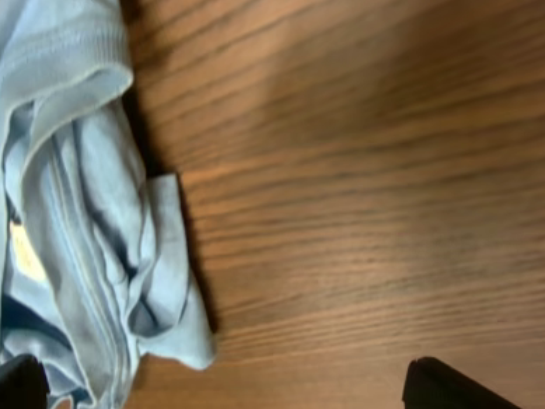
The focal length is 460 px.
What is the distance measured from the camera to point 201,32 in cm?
17.7

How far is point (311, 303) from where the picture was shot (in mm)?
224

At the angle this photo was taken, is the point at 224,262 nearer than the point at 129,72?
No

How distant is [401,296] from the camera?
0.694ft

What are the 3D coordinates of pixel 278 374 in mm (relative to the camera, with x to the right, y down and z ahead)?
(3, 94, 251)

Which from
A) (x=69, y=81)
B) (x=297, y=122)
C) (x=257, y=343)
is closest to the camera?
(x=69, y=81)

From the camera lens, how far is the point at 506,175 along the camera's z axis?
0.587ft

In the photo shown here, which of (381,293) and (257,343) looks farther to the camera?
(257,343)

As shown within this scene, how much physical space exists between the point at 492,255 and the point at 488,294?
20 millimetres

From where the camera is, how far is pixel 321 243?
8.18 inches

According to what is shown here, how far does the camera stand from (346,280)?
214 millimetres

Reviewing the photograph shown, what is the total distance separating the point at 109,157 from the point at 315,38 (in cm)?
9.3

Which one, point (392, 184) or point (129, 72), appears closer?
point (129, 72)

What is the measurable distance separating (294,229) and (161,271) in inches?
2.57

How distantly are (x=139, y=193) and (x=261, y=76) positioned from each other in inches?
2.83

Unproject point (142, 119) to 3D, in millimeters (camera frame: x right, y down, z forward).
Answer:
(-58, -38, 199)

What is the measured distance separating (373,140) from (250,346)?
131 millimetres

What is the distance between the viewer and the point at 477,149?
176mm

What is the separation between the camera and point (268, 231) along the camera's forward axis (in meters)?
0.211

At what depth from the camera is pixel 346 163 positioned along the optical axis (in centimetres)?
18.9

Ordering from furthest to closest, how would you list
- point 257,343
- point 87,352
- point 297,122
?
point 257,343
point 87,352
point 297,122

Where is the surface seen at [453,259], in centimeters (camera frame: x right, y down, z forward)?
(7.5, 2.3, 19.8)

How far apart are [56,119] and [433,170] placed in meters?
0.144
